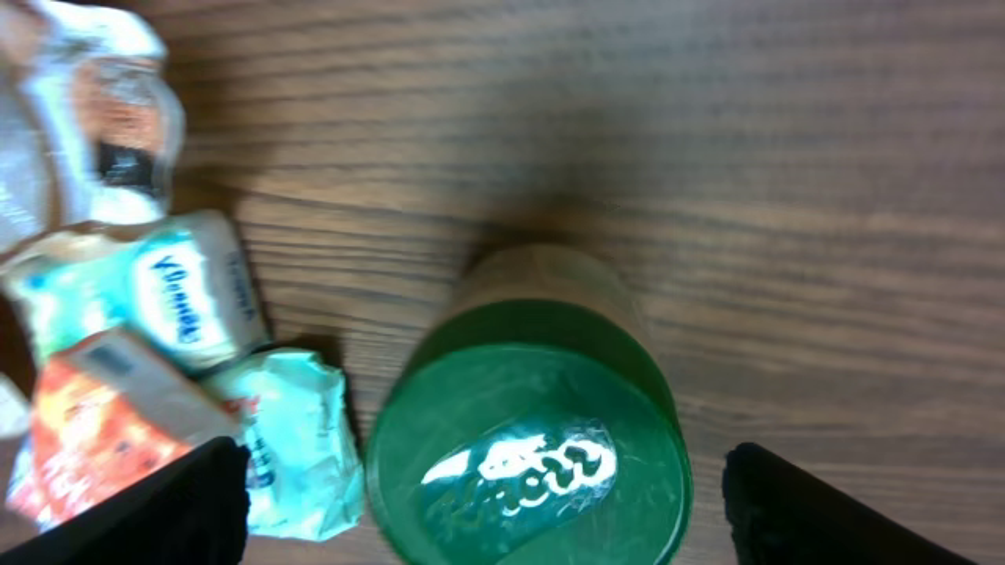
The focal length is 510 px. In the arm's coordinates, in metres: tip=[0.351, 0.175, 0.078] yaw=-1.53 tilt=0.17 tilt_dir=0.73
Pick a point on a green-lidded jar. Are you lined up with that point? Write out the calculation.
Green-lidded jar: at (528, 468)
Where the gripper would land: (497, 466)
Offset right in the picture: about 0.006 m
Offset up in the picture: about 0.000 m
Picture right, in the arm's axes = (cos(yaw), sin(yaw)) = (cos(-1.53), sin(-1.53)) = (0.041, -0.999)
Picture up, in the arm's axes = (-sin(yaw), cos(yaw)) = (0.999, 0.041)
Move = offset right * picture right + offset up * picture up = 0.006 * (0.041, -0.999) + 0.000 * (0.999, 0.041) = (0.000, -0.006) m
Goal = tip + move = (0.351, 0.175) + (0.000, -0.006) = (0.351, 0.169) m
Distance to move = sqrt(0.000^2 + (-0.006)^2) = 0.006 m
Lined up (within 0.02 m)? 0.006 < 0.02, so yes
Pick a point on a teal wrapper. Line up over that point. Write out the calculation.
Teal wrapper: at (277, 390)
Where the gripper would land: (497, 466)
Offset right in the picture: about -0.084 m
Offset up in the picture: about -0.027 m (as if seen from straight overhead; perspective puts the point's pixel above the landing spot)
Picture right, in the arm's axes = (cos(yaw), sin(yaw)) = (cos(-1.53), sin(-1.53)) = (0.041, -0.999)
Picture up, in the arm's axes = (-sin(yaw), cos(yaw)) = (0.999, 0.041)
Move = offset right * picture right + offset up * picture up = -0.084 * (0.041, -0.999) + (-0.027) * (0.999, 0.041) = (-0.030, 0.083) m
Goal = tip + move = (0.351, 0.175) + (-0.030, 0.083) = (0.321, 0.258) m
Distance to move = sqrt((-0.030)^2 + 0.083^2) = 0.088 m
Already lined up (within 0.02 m)? 0.088 >= 0.02, so no
